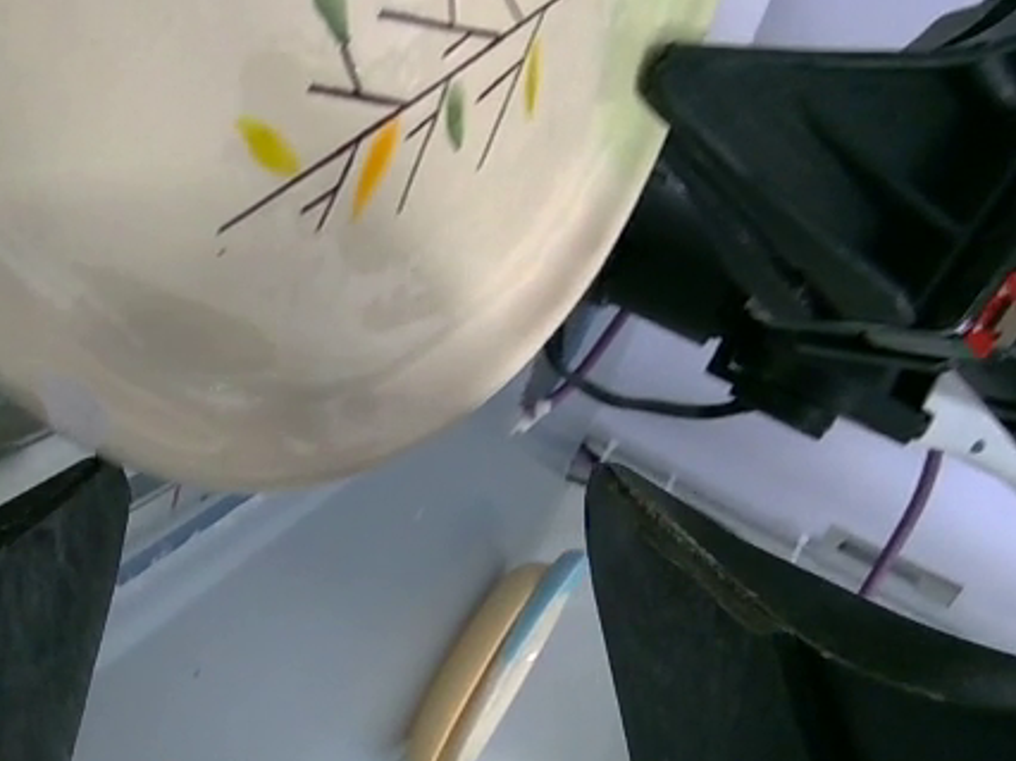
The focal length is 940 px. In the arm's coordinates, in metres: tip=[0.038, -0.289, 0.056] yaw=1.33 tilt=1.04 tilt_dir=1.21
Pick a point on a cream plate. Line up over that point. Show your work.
Cream plate: pixel (218, 36)
Where the gripper would land: (139, 358)
Gap right in the picture ≈ 0.018 m
Gap up in the picture ≈ 0.059 m
Picture right, in the arm's axes = (cos(yaw), sin(yaw)) = (cos(1.33), sin(1.33)) = (0.238, 0.971)
Picture up, in the arm's axes = (-sin(yaw), cos(yaw)) = (-0.971, 0.238)
Move = gap right × picture right + gap up × picture up = 0.018 × (0.238, 0.971) + 0.059 × (-0.971, 0.238) = (-0.053, 0.032) m
Target = tip + move = (0.038, -0.289) + (-0.053, 0.032) = (-0.015, -0.257) m
Distance to move = √((-0.053)² + 0.032²) = 0.062 m
Lined up before the move (within 0.02 m)? 0.062 ≥ 0.02, so no
